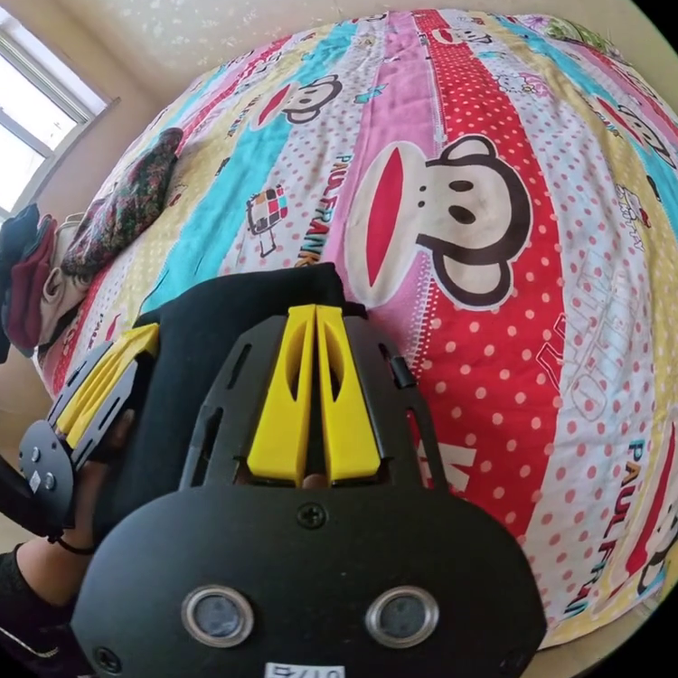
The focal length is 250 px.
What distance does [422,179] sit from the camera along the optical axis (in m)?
0.219

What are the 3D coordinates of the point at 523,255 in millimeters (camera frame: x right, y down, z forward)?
(154, -64, 170)

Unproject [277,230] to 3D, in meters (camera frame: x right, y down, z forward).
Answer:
(-0.067, -0.119, 0.257)

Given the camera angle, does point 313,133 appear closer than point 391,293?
No

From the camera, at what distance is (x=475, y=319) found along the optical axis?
17.0cm

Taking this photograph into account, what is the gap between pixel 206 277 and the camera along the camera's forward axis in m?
0.258

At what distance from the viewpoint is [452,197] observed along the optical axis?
203 millimetres

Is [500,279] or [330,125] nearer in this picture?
[500,279]

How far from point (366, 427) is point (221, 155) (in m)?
0.484

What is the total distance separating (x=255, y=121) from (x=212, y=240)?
28.5 cm

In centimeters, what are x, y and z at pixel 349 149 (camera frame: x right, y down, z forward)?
(1.9, -24.3, 27.1)

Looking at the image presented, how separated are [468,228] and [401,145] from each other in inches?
5.90

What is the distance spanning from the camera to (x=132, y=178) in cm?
29.8

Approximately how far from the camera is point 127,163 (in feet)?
1.948

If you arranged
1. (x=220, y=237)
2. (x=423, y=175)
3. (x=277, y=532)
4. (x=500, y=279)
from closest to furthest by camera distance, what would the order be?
(x=277, y=532) < (x=500, y=279) < (x=423, y=175) < (x=220, y=237)

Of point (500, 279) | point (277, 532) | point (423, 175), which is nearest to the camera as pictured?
point (277, 532)

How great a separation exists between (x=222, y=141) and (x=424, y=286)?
46.2 cm

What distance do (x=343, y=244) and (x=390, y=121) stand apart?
217 mm

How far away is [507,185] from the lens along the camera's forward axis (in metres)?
0.187

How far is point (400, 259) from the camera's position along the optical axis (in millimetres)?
203

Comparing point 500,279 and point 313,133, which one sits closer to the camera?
point 500,279

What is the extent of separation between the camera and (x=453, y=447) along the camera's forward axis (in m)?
0.146

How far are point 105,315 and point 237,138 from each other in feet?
1.272
